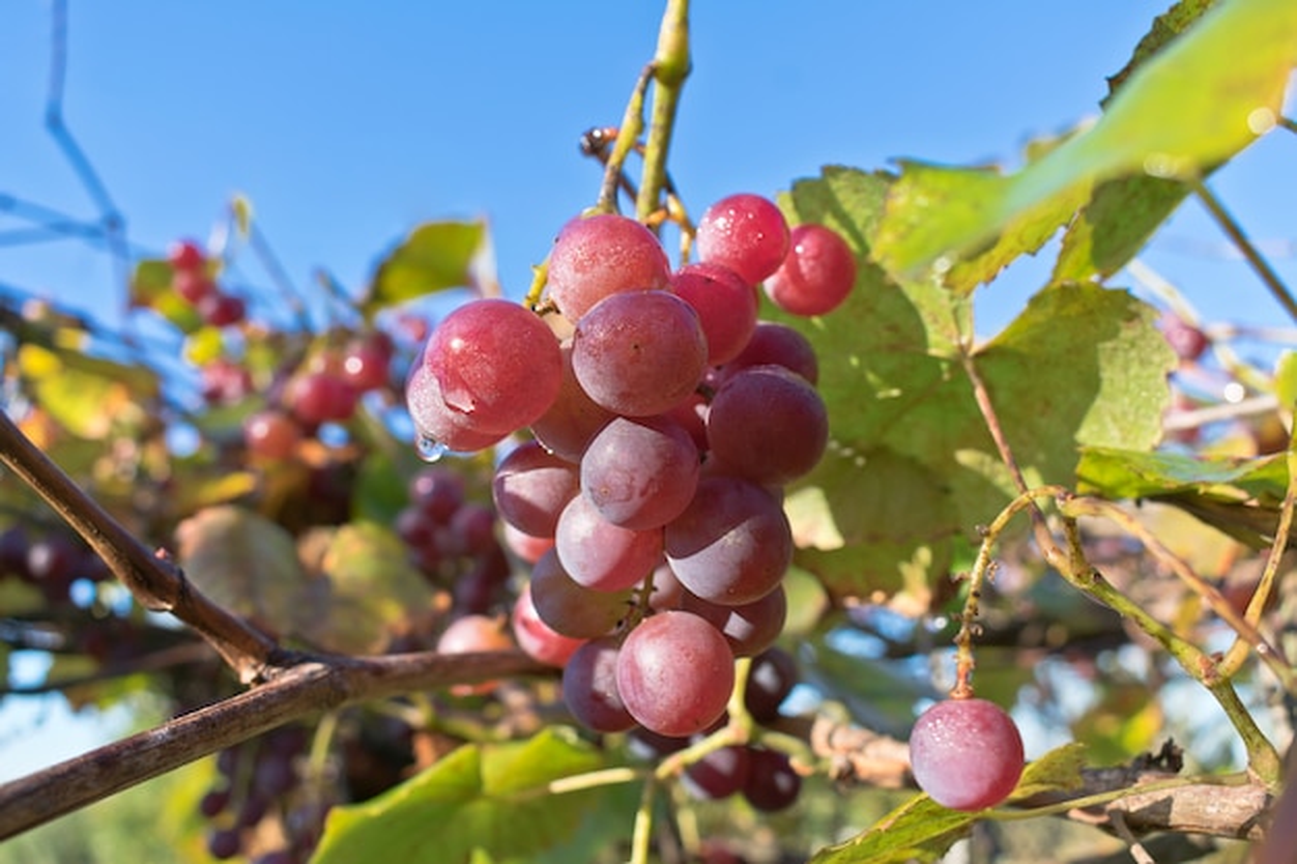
When you look at this picture and think about how far things are from the camera, which would you say is nearer, the green leaf seen at <933, 405> or the red grape seen at <494, 365>? Answer: the red grape
Check whether the red grape seen at <494, 365> measures more than 1 centimeter from side to side. Answer: yes
What would you say the width of the grape bunch seen at <647, 448> is? Answer: 6.8 centimeters
What's the green leaf seen at <933, 405>'s width? Answer: 8.6 centimeters
Along the viewing direction, how far away is the grape bunch seen at <647, 448>? Answer: 25.5 centimeters
